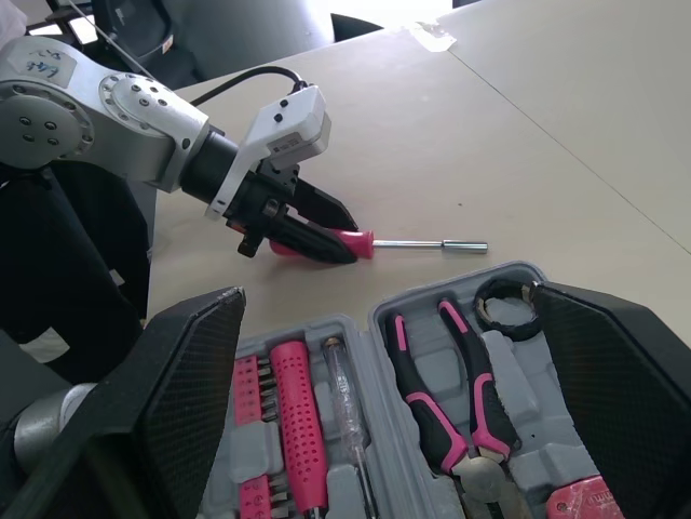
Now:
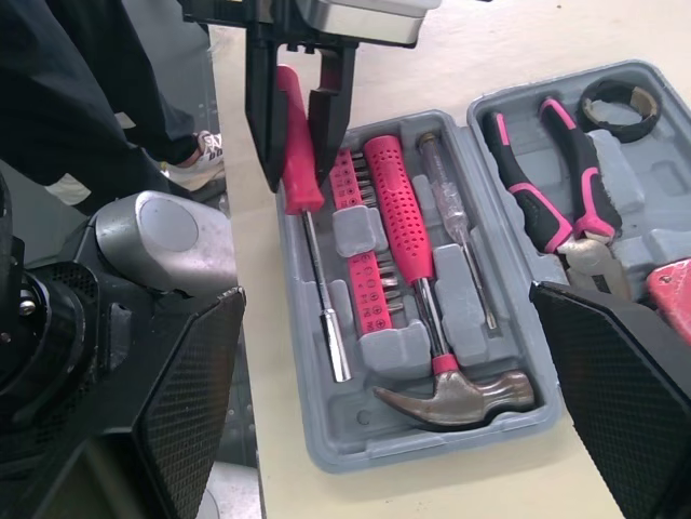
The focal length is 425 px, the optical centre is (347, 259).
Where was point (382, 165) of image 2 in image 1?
[284, 374]
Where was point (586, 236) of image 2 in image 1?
[480, 453]
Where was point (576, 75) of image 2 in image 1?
[468, 276]
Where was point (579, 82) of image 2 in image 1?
[471, 283]
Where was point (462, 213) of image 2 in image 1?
[358, 428]
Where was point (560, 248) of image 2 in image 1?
[455, 468]
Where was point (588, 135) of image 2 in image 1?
[481, 337]
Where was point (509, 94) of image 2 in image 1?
[407, 296]
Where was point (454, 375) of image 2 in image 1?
out of view
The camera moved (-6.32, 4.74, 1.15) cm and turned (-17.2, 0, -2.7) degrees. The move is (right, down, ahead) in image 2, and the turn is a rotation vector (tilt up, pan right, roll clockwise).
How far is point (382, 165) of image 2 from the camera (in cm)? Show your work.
Same point in image 1: (284, 374)
Lens distortion: small
With the camera's turn undone = (284, 374) rotated by (17.2, 0, 2.7) degrees = (284, 241)
Disparity in x = 284 - 382 = -98 px
Pixels from centre = 284 - 347 = -63 px
Depth = (focal length * move right - pixels from centre * move ahead) / disparity = (425 * (-6.32) - (-63) * 1.15) / (-98) = (-2686 - (-72.45)) / (-98) = -2613.55 / (-98) = 26.7 cm
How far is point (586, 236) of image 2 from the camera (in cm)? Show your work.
Same point in image 1: (480, 453)
Lens distortion: small
With the camera's turn undone = (480, 453) rotated by (17.2, 0, 2.7) degrees = (463, 319)
Disparity in x = 463 - 586 = -123 px
Pixels from centre = 463 - 347 = 116 px
Depth = (focal length * move right - pixels from centre * move ahead) / disparity = (425 * (-6.32) - 116 * 1.15) / (-123) = (-2686 - 133.4) / (-123) = -2819.4 / (-123) = 22.9 cm
